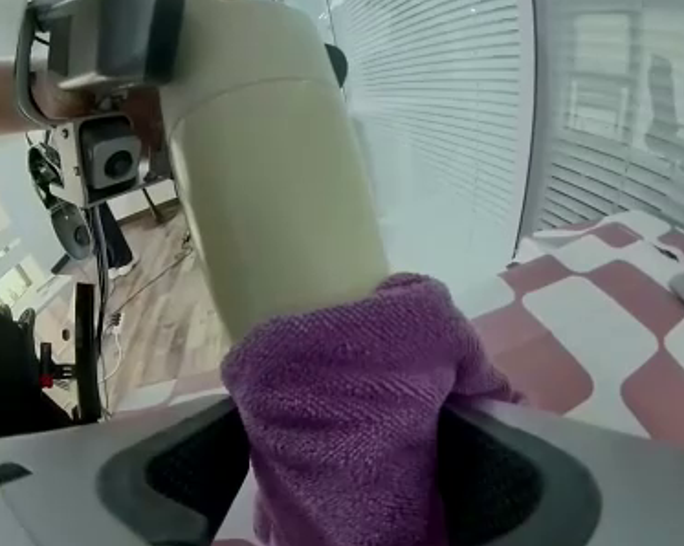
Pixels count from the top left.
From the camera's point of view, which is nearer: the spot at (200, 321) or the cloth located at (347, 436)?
cloth located at (347, 436)
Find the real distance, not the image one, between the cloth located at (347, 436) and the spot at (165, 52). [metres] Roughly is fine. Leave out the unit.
0.10
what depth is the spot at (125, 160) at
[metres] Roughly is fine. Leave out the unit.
0.12
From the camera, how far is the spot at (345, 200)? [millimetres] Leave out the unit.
77
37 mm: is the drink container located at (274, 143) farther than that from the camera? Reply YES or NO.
YES.
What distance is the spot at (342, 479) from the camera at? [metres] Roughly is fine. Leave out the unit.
0.06
